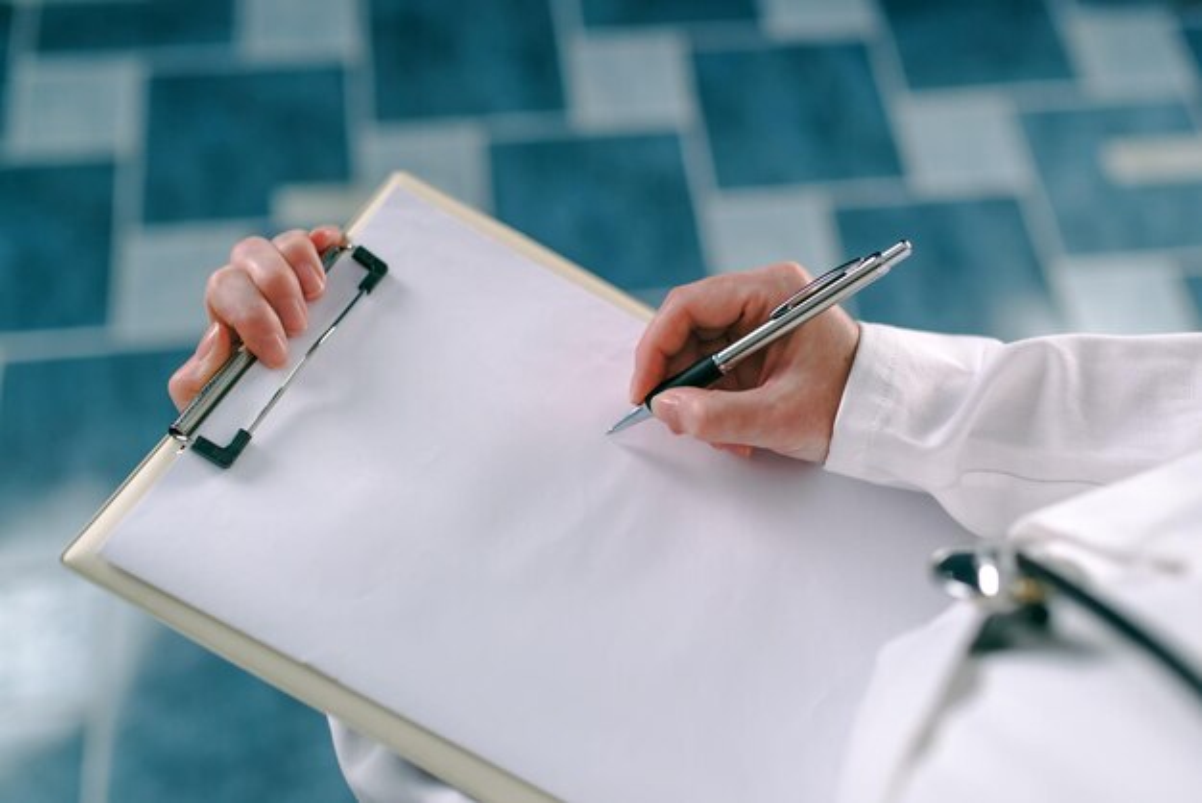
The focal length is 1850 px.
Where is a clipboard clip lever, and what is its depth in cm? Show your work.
Position in the image: (248, 360)
Endpoints: (191, 446), (375, 256)
Size in the image = √((375 − 191)² + (446 − 256)²) = 264 px
Actual size ≈ 10.3 cm
Distance from the camera = focal length × actual size ÷ size in the image = 1850 × 10.3 ÷ 264 = 72.2 cm
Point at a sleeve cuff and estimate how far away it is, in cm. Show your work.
Position in the image: (865, 402)
Endpoints: (845, 475), (884, 327)
Size in the image = √((884 − 845)² + (475 − 327)²) = 153 px
Actual size ≈ 6.2 cm
Distance from the camera = focal length × actual size ÷ size in the image = 1850 × 6.2 ÷ 153 = 75.0 cm
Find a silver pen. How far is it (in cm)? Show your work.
Position in the image: (778, 325)
Endpoints: (605, 433), (909, 241)
Size in the image = √((909 − 605)² + (433 − 241)²) = 360 px
Actual size ≈ 14.2 cm
Distance from the camera = focal length × actual size ÷ size in the image = 1850 × 14.2 ÷ 360 = 73.0 cm
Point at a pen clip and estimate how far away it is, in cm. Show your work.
Position in the image: (817, 285)
Endpoints: (769, 317), (874, 254)
Size in the image = √((874 − 769)² + (317 − 254)²) = 122 px
Actual size ≈ 4.9 cm
Distance from the camera = focal length × actual size ÷ size in the image = 1850 × 4.9 ÷ 122 = 74.3 cm
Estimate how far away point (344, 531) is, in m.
0.709
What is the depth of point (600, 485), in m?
0.745
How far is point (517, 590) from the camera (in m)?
0.710
